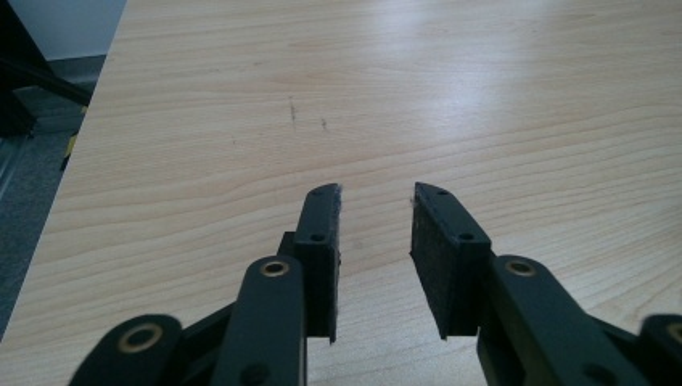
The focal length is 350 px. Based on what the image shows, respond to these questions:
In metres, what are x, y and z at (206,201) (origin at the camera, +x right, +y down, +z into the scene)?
(-0.079, 0.005, 0.204)

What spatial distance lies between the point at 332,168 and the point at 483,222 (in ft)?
0.313

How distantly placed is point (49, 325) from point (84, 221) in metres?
0.059

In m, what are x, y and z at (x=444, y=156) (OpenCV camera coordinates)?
(0.068, -0.024, 0.230)

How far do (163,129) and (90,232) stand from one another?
3.44 inches

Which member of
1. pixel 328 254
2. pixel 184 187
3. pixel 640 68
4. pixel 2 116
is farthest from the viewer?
pixel 2 116

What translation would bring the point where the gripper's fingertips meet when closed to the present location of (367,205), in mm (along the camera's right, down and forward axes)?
(5, 0, 90)

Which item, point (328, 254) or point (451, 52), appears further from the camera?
point (451, 52)

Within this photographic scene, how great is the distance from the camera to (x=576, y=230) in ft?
0.633

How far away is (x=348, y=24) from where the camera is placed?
0.347 m

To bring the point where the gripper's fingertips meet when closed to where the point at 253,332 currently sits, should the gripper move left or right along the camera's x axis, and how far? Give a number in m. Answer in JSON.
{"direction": "left", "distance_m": 0.024}

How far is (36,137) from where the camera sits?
1.143 m

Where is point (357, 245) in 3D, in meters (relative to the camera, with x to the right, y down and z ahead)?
(0.008, 0.028, 0.186)

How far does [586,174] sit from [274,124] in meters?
0.209

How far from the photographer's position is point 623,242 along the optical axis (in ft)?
0.619

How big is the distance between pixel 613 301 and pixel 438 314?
136 mm

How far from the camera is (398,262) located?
18.0 centimetres

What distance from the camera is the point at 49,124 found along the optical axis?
1183 millimetres

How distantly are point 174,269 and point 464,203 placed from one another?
0.534 ft

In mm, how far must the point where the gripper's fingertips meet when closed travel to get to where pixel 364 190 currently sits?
97

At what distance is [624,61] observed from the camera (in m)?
0.306

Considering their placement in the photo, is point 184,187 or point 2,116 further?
point 2,116

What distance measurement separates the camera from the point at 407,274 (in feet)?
0.577

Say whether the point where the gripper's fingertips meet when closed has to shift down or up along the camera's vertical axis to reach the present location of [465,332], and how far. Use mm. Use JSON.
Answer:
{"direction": "down", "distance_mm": 26}

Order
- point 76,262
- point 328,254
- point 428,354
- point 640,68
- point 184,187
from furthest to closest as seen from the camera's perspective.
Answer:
1. point 640,68
2. point 184,187
3. point 76,262
4. point 428,354
5. point 328,254

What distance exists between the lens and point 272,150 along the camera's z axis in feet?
0.762

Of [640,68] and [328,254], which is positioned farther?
[640,68]
